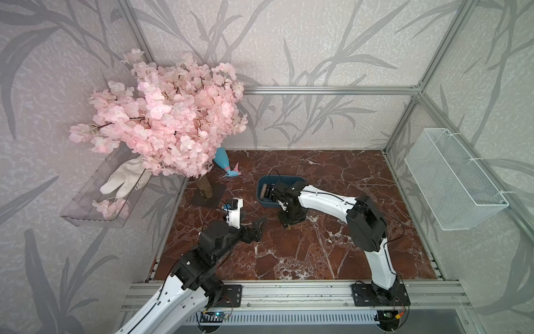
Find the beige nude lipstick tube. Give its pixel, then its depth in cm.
(262, 196), 101.0 cm
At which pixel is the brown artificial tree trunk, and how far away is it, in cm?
(203, 184), 92.1 cm
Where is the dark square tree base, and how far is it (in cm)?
(198, 199), 100.8 cm
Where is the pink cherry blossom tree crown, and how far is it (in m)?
(172, 130), 0.599 m
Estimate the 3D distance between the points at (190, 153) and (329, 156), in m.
0.85
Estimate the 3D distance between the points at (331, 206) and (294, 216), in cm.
23.9
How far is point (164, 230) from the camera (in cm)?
96.6
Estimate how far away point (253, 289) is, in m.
0.78
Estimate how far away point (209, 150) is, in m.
0.70
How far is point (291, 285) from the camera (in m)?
0.78
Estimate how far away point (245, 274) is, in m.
0.80
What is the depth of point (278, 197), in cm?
74.6
